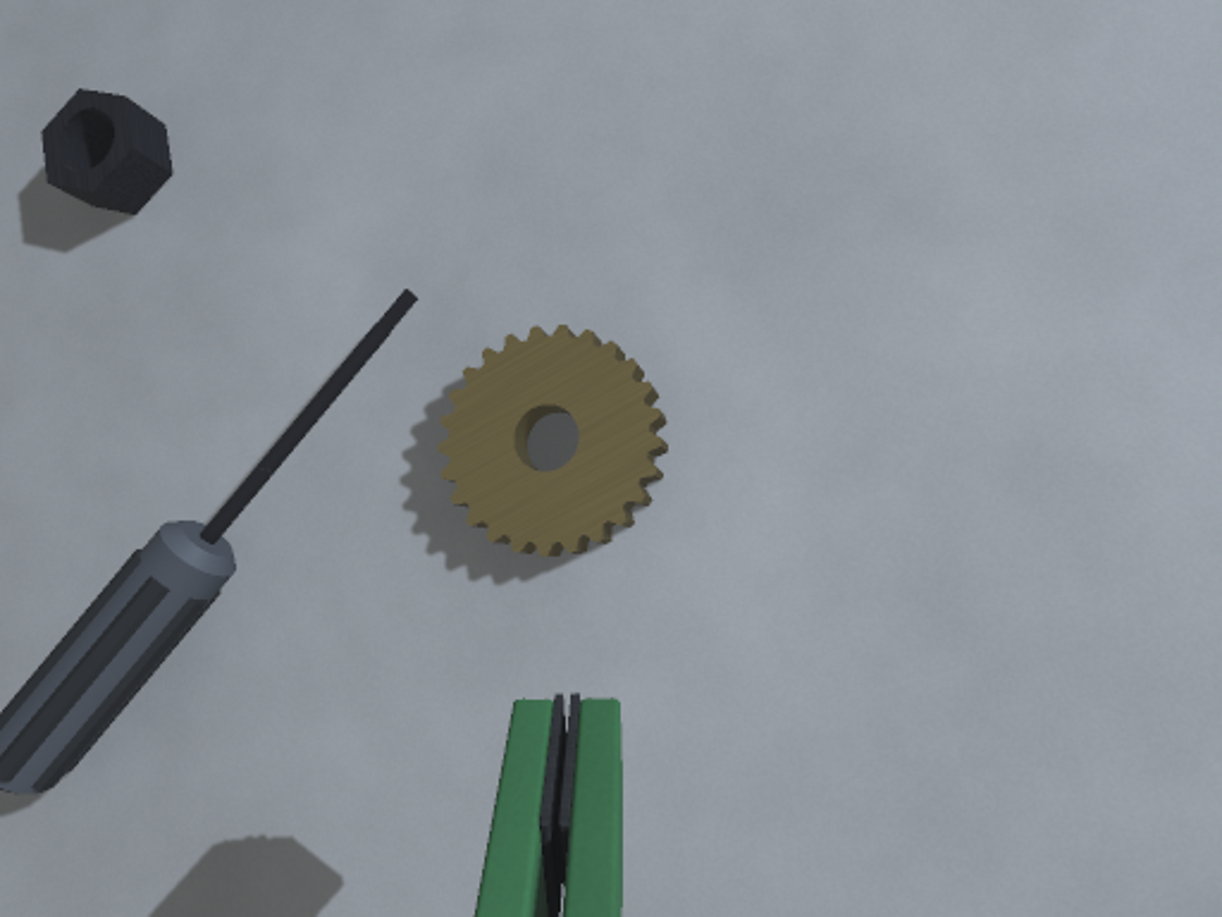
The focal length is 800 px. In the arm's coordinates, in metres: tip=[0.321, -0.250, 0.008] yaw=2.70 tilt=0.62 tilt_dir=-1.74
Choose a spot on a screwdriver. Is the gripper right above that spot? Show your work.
Screwdriver: at (144, 614)
Where the gripper would land if lowered straight down: (639, 690)
Gap right in the picture ≈ -0.104 m
Gap up in the picture ≈ 0.017 m
Picture right, in the arm's axes = (cos(yaw), sin(yaw)) = (cos(2.70), sin(2.70)) = (-0.904, 0.427)
Picture up, in the arm's axes = (-sin(yaw), cos(yaw)) = (-0.427, -0.904)
Move = gap right × picture right + gap up × picture up = -0.104 × (-0.904, 0.427) + 0.017 × (-0.427, -0.904) = (0.087, -0.060) m
New position = tip + move = (0.321, -0.250) + (0.087, -0.060) = (0.408, -0.310) m
Distance to move = √(0.087² + (-0.060)²) = 0.106 m
Lined up (within 0.02 m)? 0.106 ≥ 0.02, so no
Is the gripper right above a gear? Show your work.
Gear: at (507, 428)
Where the gripper would land if lowered straight down: (639, 690)
Gap right in the picture ≈ -0.026 m
Gap up in the picture ≈ 0.055 m
Picture right, in the arm's axes = (cos(yaw), sin(yaw)) = (cos(2.70), sin(2.70)) = (-0.904, 0.427)
Picture up, in the arm's axes = (-sin(yaw), cos(yaw)) = (-0.427, -0.904)
Move = gap right × picture right + gap up × picture up = -0.026 × (-0.904, 0.427) + 0.055 × (-0.427, -0.904) = (0.000, -0.061) m
New position = tip + move = (0.321, -0.250) + (0.000, -0.061) = (0.321, -0.311) m
Distance to move = √(0.000² + (-0.061)²) = 0.061 m
Lined up (within 0.02 m)? 0.061 ≥ 0.02, so no
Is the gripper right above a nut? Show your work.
Nut: at (89, 142)
Where the gripper would land if lowered straight down: (639, 690)
Gap right in the picture ≈ -0.143 m
Gap up in the picture ≈ 0.138 m
Picture right, in the arm's axes = (cos(yaw), sin(yaw)) = (cos(2.70), sin(2.70)) = (-0.904, 0.427)
Picture up, in the arm's axes = (-sin(yaw), cos(yaw)) = (-0.427, -0.904)
Move = gap right × picture right + gap up × picture up = -0.143 × (-0.904, 0.427) + 0.138 × (-0.427, -0.904) = (0.070, -0.186) m
New position = tip + move = (0.321, -0.250) + (0.070, -0.186) = (0.391, -0.436) m
Distance to move = √(0.070² + (-0.186)²) = 0.199 m
Lined up (within 0.02 m)? 0.199 ≥ 0.02, so no
